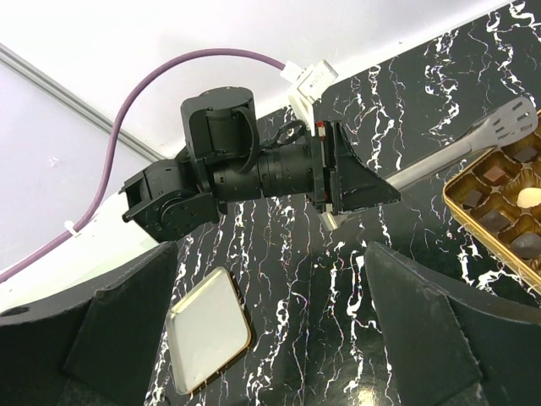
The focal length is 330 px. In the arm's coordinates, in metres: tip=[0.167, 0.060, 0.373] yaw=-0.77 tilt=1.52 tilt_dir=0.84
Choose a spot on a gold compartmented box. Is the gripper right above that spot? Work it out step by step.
Gold compartmented box: at (482, 194)
Going straight down, the gripper lands at: (452, 370)
Error right in the picture: about 0.102 m
Error up in the picture: about 0.195 m
Picture right, in the arm's axes = (cos(yaw), sin(yaw)) = (cos(-0.77), sin(-0.77)) = (0.718, -0.696)
Picture up, in the arm's axes = (-sin(yaw), cos(yaw)) = (0.696, 0.718)
Move = error right * picture right + error up * picture up = 0.102 * (0.718, -0.696) + 0.195 * (0.696, 0.718) = (0.209, 0.069) m
New position = tip + move = (0.167, 0.060) + (0.209, 0.069) = (0.376, 0.129) m
Length of the move = sqrt(0.209^2 + 0.069^2) = 0.220 m
Lined up (within 0.02 m)? 0.220 >= 0.02, so no
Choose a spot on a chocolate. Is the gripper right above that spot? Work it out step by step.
Chocolate: at (494, 222)
Going straight down, the gripper lands at: (452, 370)
Error right in the picture: about 0.102 m
Error up in the picture: about 0.152 m
Picture right, in the arm's axes = (cos(yaw), sin(yaw)) = (cos(-0.77), sin(-0.77)) = (0.718, -0.696)
Picture up, in the arm's axes = (-sin(yaw), cos(yaw)) = (0.696, 0.718)
Move = error right * picture right + error up * picture up = 0.102 * (0.718, -0.696) + 0.152 * (0.696, 0.718) = (0.179, 0.038) m
New position = tip + move = (0.167, 0.060) + (0.179, 0.038) = (0.346, 0.098) m
Length of the move = sqrt(0.179^2 + 0.038^2) = 0.183 m
Lined up (within 0.02 m)? 0.183 >= 0.02, so no
